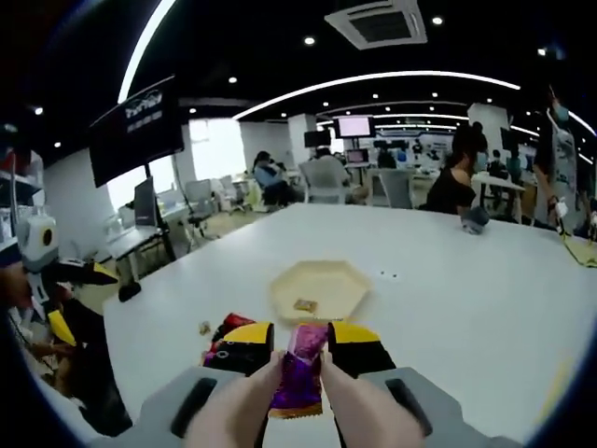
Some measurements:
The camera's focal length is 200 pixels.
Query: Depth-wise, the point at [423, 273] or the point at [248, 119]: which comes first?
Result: The point at [423, 273].
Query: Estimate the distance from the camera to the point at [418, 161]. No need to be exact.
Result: 4.9 m.
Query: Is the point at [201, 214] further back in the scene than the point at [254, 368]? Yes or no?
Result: Yes.
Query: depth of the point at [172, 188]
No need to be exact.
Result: 4.0 m.
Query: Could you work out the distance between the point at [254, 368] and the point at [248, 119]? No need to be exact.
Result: 6.7 m.
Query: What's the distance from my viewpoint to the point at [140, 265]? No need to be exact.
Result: 2.0 m.
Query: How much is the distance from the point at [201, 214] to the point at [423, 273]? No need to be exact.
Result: 2.7 m.
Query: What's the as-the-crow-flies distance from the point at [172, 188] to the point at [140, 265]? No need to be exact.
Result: 2.7 m.
